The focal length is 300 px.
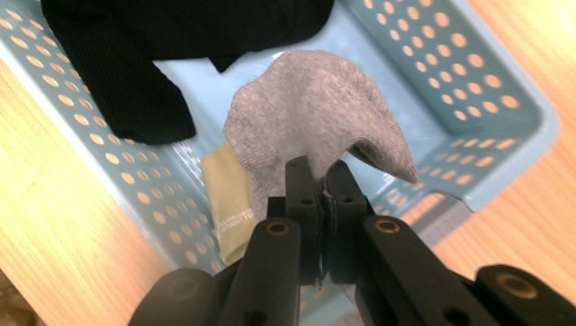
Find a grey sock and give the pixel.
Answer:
[309,118]

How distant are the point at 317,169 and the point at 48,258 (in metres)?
0.273

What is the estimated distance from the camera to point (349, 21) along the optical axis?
232mm

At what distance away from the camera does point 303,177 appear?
9.4 cm

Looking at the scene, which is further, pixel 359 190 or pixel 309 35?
pixel 309 35

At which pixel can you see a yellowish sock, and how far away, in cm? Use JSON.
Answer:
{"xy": [226, 197], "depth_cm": 21.8}

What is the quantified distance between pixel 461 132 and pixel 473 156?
0.154 feet

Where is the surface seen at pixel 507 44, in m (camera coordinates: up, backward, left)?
(0.092, -0.228, -0.171)

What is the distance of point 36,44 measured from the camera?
7.52 inches

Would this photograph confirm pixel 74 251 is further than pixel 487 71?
Yes

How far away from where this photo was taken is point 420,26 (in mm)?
184

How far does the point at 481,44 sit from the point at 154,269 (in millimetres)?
279

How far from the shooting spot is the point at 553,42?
0.744 feet

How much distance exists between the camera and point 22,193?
25.2 cm

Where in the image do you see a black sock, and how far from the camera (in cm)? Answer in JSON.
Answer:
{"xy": [137, 46], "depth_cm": 23.2}

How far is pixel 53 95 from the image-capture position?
169mm

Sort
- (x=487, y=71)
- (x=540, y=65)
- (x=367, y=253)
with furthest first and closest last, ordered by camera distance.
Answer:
(x=540, y=65), (x=487, y=71), (x=367, y=253)

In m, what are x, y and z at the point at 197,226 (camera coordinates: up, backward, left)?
(-0.044, -0.206, 0.063)

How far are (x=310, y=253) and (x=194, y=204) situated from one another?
0.163 meters

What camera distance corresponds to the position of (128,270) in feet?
0.815

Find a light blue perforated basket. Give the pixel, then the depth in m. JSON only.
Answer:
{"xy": [491, 82], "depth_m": 0.167}
